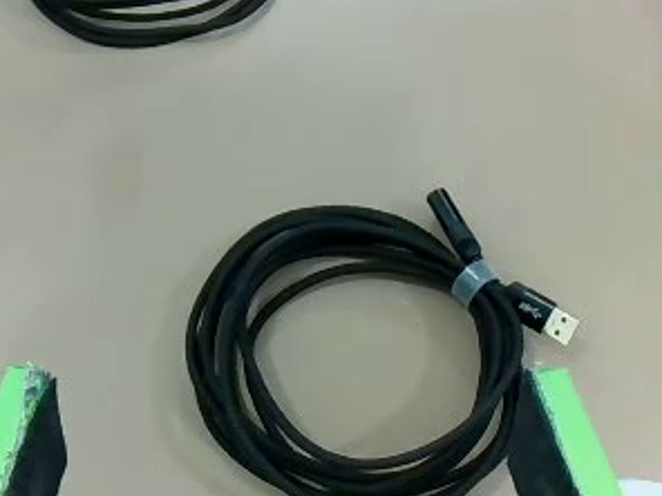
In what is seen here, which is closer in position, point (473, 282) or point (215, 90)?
point (473, 282)

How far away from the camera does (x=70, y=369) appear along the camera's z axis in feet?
1.05

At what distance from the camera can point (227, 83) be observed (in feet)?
1.30

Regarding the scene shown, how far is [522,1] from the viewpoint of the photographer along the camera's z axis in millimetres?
444

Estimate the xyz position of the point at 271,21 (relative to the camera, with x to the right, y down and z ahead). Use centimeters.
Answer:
(-3.0, -12.2, 41.9)

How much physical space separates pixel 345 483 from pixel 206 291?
98 millimetres

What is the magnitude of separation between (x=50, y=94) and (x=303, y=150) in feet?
0.43

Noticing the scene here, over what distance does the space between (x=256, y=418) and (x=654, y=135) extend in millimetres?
258

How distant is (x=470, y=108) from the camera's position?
1.320 feet

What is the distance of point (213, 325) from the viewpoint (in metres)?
0.32

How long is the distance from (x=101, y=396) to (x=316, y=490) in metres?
0.10

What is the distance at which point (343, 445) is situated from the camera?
31.5cm

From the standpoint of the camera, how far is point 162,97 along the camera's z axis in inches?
15.32

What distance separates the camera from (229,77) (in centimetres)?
39.8

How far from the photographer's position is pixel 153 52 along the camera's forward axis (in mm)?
403

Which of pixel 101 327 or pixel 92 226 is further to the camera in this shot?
pixel 92 226

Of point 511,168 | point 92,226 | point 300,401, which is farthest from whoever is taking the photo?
point 511,168

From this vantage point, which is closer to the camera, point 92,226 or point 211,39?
point 92,226

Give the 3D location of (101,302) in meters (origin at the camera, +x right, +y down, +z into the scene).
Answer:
(-0.098, 0.024, 0.335)

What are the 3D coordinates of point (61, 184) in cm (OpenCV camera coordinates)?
(-12.5, -3.0, 36.0)

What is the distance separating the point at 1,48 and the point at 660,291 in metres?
0.36

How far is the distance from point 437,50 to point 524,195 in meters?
0.10

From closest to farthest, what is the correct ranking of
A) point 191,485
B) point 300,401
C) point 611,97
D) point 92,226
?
point 191,485, point 300,401, point 92,226, point 611,97
